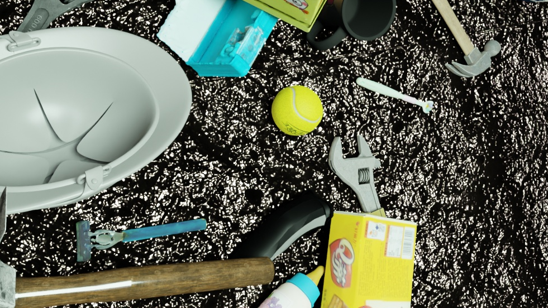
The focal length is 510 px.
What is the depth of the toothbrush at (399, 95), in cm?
79.5
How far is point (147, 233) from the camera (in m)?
0.560
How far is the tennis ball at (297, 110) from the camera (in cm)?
66.7
